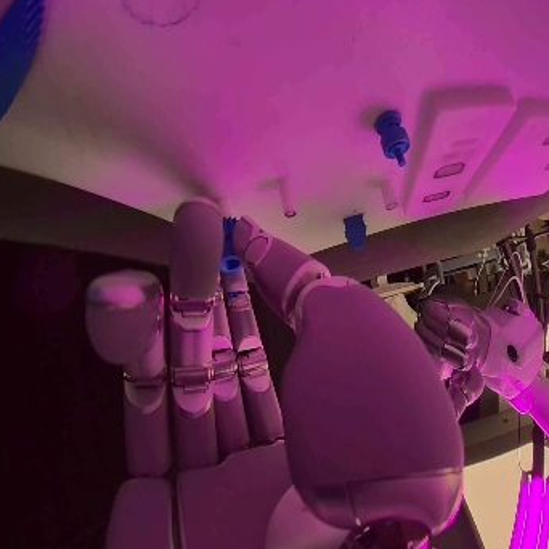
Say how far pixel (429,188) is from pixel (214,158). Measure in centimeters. About 15.5 centimeters.
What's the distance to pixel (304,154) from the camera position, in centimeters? Around 11.6 centimeters.
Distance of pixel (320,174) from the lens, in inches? Pixel (320,174) sits about 5.2 inches away.
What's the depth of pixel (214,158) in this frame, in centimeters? Around 10.4 centimeters.
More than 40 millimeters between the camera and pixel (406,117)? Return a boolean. True
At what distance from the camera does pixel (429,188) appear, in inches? I'd estimate 5.6 inches.
